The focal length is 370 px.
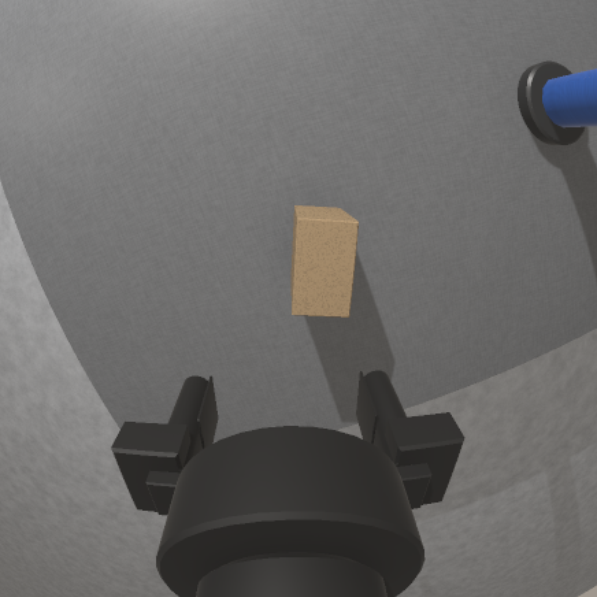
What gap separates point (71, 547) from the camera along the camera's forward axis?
4.894ft

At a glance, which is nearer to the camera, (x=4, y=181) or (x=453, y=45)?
(x=453, y=45)

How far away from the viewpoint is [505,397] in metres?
1.17

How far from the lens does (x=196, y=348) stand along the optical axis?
14.75 inches

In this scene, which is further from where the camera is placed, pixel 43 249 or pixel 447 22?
pixel 43 249

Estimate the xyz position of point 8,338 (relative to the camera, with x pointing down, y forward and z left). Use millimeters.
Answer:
(150, 1039, 1036)

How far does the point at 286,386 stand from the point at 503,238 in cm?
27.9

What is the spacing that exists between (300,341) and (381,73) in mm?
273

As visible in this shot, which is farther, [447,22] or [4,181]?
[4,181]

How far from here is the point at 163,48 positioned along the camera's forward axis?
0.27m

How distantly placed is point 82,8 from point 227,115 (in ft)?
0.68

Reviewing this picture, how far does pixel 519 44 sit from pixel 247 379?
466mm

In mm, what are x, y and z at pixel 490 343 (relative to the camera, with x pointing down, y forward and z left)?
(51, 384, -221)

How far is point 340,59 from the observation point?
28.4 cm

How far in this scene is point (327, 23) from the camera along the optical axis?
0.889 feet

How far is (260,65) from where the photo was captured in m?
0.28

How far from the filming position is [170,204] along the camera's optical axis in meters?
0.32

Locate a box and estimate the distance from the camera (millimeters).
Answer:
[322,262], 251 millimeters
